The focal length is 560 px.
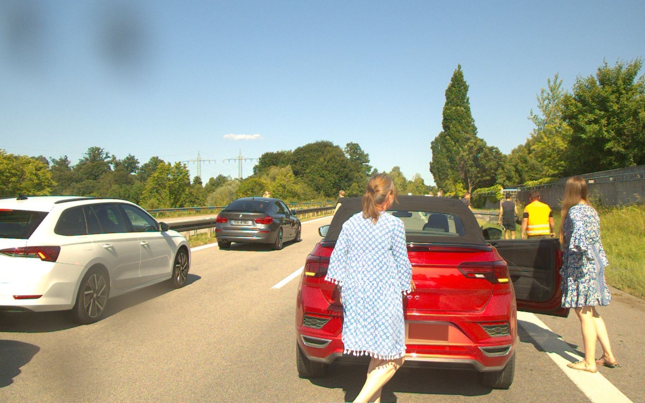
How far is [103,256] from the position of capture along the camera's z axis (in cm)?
688

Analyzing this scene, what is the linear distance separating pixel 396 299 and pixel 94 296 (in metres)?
4.19

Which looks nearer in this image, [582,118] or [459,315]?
[459,315]

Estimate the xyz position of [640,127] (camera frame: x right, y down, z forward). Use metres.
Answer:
(13.70, -3.04, 23.93)

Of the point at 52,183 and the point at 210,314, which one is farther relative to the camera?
the point at 52,183

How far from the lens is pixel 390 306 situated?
3494 mm

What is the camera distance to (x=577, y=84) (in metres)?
26.7

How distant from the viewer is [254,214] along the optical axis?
15484mm

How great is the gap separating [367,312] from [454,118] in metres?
58.6

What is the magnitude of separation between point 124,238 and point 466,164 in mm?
45868

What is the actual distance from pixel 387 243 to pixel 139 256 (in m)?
5.14

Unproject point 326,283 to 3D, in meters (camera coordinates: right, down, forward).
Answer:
(0.03, 0.57, 4.09)

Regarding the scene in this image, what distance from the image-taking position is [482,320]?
13.2 feet

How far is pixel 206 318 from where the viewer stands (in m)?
7.15

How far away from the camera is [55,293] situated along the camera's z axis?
20.0 feet

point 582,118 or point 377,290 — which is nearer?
point 377,290

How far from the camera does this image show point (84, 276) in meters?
6.49

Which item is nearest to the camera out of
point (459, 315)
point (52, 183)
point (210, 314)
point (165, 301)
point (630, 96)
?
point (459, 315)

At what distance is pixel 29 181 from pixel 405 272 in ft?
144

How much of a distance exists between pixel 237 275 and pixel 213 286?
1353 mm

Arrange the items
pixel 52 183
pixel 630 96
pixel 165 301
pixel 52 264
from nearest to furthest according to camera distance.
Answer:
pixel 52 264
pixel 165 301
pixel 630 96
pixel 52 183

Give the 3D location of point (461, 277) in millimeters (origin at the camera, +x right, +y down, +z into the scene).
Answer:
(1012, 529, 4052)

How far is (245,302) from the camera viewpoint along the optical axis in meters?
8.11
